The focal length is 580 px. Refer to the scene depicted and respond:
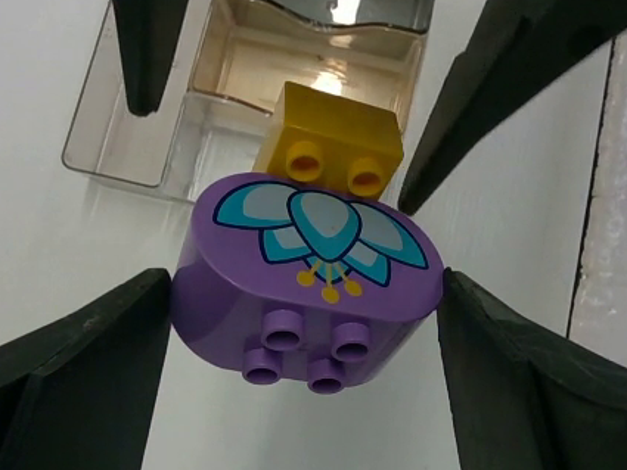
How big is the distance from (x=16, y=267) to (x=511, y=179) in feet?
1.33

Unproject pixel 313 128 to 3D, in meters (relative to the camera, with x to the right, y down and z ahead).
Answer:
(0.000, -0.026, 0.139)

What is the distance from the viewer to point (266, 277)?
0.12 metres

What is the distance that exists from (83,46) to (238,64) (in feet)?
0.44

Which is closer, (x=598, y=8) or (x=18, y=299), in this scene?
(x=598, y=8)

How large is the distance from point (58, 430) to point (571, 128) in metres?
0.47

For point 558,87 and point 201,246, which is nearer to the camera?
point 201,246

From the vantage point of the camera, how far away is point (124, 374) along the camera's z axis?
4.64 inches

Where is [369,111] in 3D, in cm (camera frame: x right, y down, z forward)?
(1.5, -3.3, 15.3)

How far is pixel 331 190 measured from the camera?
5.93 inches

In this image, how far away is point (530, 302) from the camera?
1.496 ft

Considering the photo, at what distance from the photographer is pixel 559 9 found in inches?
4.47

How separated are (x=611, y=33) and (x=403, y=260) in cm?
6.7

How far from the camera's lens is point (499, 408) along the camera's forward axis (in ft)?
0.31

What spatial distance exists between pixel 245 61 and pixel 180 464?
32.7cm

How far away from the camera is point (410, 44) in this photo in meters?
0.43

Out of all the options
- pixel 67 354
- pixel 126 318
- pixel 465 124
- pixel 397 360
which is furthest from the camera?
pixel 397 360

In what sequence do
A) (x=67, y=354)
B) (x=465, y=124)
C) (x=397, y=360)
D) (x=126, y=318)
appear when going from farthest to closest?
1. (x=397, y=360)
2. (x=465, y=124)
3. (x=126, y=318)
4. (x=67, y=354)

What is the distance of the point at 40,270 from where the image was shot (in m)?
0.47

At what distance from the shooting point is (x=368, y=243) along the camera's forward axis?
0.14 m

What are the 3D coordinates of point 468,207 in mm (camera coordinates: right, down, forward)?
(126, -23, 465)

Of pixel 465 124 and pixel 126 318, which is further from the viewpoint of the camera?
pixel 465 124

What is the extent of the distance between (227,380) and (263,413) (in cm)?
3.7
